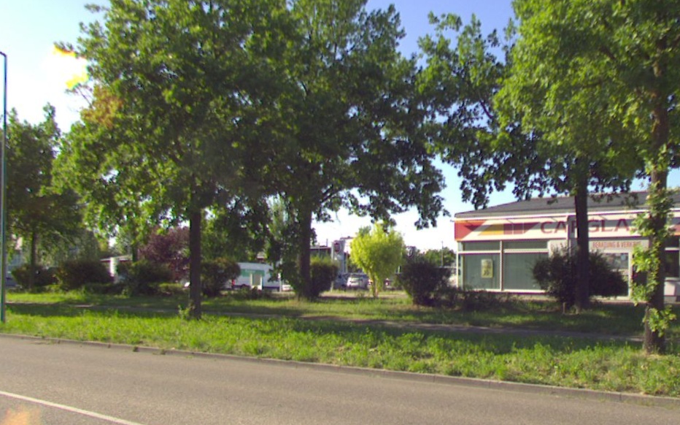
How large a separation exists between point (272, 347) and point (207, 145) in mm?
4712

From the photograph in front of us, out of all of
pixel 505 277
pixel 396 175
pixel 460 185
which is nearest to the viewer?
pixel 460 185

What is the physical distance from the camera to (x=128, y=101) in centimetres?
1735

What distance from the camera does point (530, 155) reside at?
793 inches

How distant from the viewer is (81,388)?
1052 centimetres

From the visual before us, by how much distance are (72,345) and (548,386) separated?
40.4 feet

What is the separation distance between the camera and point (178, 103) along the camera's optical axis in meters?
16.4

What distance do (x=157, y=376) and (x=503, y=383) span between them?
18.6 feet

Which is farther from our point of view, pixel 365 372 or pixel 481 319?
pixel 481 319

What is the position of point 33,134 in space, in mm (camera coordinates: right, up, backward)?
(-11491, 2813, -28226)

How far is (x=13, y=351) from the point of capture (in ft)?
55.0

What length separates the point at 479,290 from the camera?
23933 millimetres

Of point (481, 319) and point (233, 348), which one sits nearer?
point (233, 348)

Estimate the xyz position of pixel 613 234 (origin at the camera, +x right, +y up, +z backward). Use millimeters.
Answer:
(12099, -935, -31605)

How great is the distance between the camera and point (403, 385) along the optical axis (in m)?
11.4

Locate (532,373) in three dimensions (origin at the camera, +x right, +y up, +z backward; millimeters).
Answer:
(3020, -2445, -11150)

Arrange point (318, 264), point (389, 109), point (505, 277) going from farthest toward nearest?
point (505, 277)
point (318, 264)
point (389, 109)

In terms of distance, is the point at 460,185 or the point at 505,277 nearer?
the point at 460,185

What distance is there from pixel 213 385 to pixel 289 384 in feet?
3.81

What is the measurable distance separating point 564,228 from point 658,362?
77.1 feet

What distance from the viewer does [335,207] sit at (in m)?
27.8

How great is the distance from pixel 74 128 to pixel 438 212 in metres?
14.5

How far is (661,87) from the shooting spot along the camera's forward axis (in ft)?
34.9
